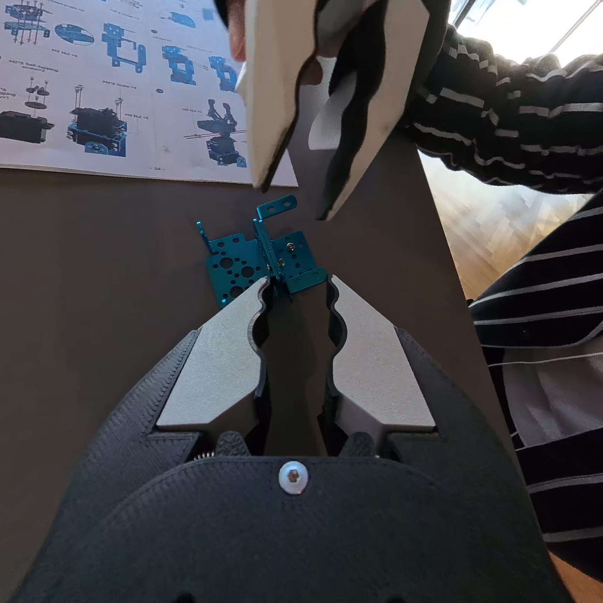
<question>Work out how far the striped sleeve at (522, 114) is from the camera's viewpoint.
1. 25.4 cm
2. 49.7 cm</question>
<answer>1</answer>
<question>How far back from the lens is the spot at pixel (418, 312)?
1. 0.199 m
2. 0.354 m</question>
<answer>1</answer>
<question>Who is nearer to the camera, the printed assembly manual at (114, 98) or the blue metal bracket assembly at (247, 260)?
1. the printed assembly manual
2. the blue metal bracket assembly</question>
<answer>2</answer>
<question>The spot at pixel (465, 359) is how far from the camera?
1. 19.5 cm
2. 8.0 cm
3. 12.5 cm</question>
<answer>1</answer>
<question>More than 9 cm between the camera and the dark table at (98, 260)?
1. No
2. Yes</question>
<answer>2</answer>
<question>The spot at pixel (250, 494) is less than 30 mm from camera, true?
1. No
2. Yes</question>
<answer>1</answer>
